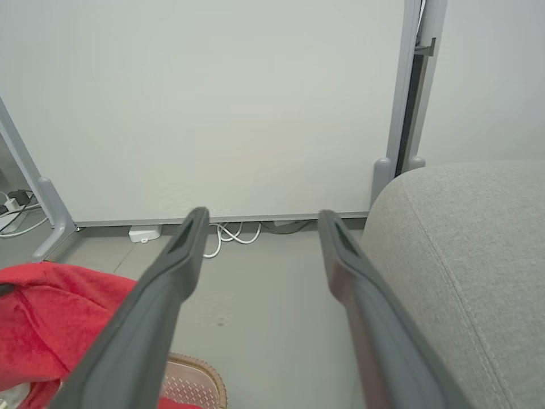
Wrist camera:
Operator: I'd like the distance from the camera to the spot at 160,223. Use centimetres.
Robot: 84.6 centimetres
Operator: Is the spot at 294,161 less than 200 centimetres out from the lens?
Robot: yep
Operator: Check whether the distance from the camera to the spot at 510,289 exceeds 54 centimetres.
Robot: nope
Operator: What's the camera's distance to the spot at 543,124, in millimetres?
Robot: 616 millimetres
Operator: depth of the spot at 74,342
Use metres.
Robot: 0.225 metres
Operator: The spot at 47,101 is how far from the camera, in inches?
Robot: 25.7 inches
